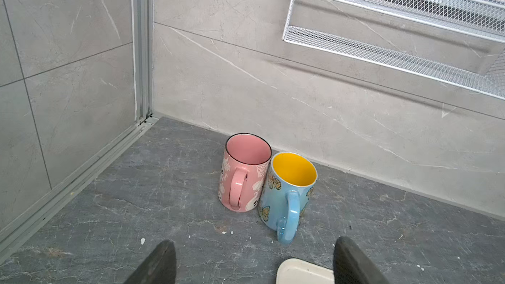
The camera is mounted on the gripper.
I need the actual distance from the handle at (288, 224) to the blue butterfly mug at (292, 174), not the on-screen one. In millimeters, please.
112 mm
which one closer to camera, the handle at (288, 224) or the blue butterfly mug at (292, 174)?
the handle
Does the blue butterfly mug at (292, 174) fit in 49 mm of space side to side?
no
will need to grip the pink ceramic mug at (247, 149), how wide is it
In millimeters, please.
78 mm
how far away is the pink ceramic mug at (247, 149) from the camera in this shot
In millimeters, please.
477 mm
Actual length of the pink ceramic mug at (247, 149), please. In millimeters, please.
140 mm
